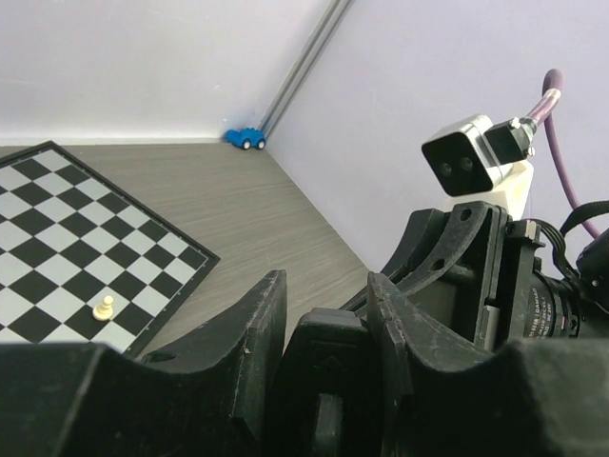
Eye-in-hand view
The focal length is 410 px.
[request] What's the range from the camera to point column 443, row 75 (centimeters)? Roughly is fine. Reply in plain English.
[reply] Relative to the camera, point column 443, row 75 sits at a depth of 78 centimeters.
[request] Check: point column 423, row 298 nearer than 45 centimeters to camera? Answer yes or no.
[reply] yes
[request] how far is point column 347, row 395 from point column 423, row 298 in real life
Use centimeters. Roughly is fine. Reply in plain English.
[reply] Measured in 3D, the distance from point column 423, row 298 to point column 347, row 395 is 11 centimeters.
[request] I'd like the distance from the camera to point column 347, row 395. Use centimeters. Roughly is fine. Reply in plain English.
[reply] The depth of point column 347, row 395 is 10 centimeters.
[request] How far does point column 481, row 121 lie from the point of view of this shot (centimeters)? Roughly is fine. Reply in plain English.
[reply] From the lens, point column 481, row 121 is about 23 centimeters away.
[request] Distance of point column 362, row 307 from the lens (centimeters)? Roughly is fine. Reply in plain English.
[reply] Point column 362, row 307 is at a depth of 20 centimeters.
